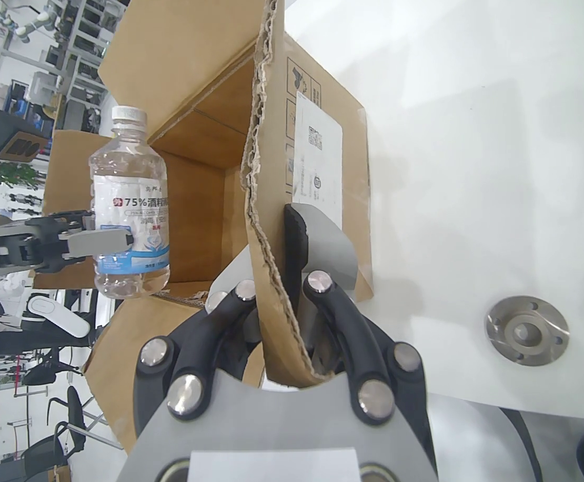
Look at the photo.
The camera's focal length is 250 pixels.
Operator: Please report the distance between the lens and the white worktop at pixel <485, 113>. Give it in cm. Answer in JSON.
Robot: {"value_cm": 22.6}
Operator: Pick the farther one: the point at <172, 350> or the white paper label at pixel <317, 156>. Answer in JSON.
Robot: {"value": "white paper label at pixel <317, 156>"}
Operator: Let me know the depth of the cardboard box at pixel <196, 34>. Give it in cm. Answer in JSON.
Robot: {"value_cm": 22.4}
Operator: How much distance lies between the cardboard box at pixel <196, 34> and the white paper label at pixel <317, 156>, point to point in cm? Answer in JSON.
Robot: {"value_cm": 17.8}
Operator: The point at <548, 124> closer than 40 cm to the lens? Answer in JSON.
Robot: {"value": true}
